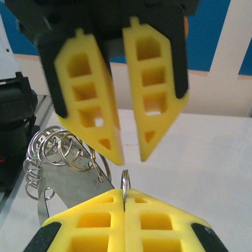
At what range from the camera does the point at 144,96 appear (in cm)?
9.3

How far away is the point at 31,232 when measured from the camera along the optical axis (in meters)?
0.265

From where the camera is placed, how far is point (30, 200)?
309 mm

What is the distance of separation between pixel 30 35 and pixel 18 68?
0.813ft

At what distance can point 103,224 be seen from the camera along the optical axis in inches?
2.84

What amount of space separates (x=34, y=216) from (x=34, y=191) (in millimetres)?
47

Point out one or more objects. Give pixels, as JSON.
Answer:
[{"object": "keyring", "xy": [124, 178]}]

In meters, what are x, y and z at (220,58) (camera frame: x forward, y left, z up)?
(0.681, -0.312, 0.222)

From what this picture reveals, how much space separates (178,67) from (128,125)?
0.470 metres

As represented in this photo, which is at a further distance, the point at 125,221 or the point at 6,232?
the point at 6,232

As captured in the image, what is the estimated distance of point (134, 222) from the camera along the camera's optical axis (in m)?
0.064

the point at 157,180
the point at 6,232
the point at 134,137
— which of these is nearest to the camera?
the point at 6,232

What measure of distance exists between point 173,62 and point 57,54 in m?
0.051

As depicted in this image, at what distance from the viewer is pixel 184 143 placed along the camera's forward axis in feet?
1.687

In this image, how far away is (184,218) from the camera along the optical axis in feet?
0.218

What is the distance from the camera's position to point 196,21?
616mm

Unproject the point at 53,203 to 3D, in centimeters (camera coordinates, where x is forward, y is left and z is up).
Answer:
(31.0, 11.0, -11.7)
